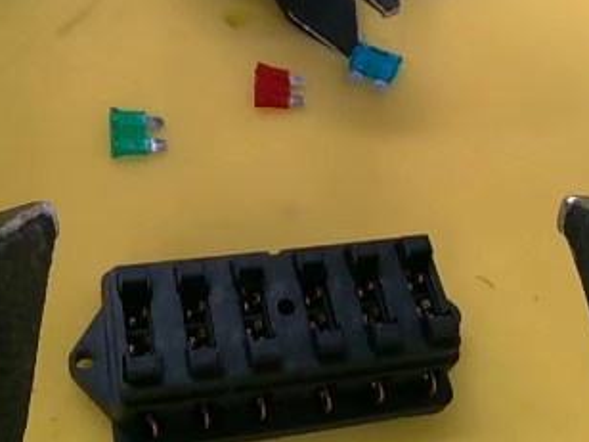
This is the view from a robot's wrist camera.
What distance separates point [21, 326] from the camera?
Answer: I'd say 9.0 centimetres.
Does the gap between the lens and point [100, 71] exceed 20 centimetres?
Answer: Yes.
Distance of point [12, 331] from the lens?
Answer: It's roughly 8.5 centimetres from the lens.
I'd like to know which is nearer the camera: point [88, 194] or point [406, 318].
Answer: Closer: point [406, 318]
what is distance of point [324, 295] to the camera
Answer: Approximately 21.1 centimetres.
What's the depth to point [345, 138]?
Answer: Estimated at 27.0 centimetres.
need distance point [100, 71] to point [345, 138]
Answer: Roughly 9.3 centimetres.
